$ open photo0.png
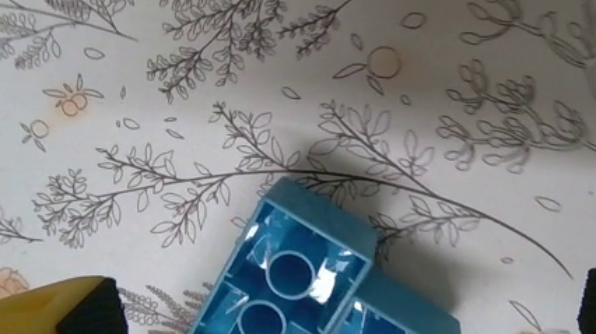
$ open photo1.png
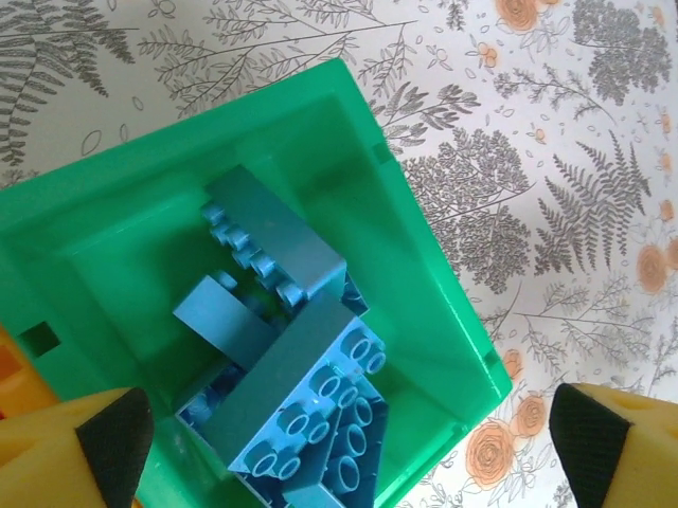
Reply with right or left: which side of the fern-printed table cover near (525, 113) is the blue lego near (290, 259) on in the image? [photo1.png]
left
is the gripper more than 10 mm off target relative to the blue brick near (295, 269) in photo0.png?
yes
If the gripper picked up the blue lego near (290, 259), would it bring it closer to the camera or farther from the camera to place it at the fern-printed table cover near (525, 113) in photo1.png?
farther
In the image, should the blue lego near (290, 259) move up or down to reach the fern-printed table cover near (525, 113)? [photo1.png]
up
